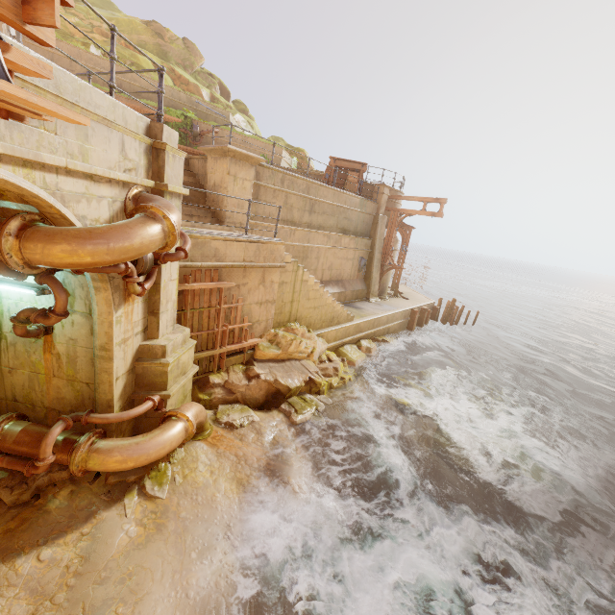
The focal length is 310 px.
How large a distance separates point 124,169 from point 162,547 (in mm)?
6040

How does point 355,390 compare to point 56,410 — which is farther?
point 355,390

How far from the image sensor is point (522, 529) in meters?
7.40

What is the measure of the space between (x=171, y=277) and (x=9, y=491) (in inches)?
169

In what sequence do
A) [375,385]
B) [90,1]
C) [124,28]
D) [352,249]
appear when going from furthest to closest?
[90,1]
[124,28]
[352,249]
[375,385]

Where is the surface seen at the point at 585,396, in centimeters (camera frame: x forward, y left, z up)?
(1652, -1494, -477)

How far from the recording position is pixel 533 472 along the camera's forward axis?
946cm

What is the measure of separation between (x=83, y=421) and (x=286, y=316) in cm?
650

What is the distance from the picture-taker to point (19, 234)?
11.7 feet

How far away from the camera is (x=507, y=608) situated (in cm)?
567

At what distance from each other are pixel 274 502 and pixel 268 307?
5.29 metres

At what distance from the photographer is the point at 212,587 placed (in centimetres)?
474

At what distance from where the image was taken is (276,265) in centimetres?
930

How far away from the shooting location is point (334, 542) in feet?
20.4

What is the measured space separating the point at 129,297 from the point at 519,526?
10162mm

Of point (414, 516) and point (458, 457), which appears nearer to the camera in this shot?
point (414, 516)

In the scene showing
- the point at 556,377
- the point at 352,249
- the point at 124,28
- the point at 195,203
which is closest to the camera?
the point at 195,203

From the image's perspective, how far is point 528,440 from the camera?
35.9 feet

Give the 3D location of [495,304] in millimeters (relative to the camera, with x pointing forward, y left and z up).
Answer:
(42594, -26022, 466)

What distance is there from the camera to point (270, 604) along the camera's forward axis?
4.86m

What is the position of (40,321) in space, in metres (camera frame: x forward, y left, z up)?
(4.49, 3.90, -0.20)

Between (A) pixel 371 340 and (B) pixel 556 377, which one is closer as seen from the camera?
(A) pixel 371 340

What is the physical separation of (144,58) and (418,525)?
30646 mm
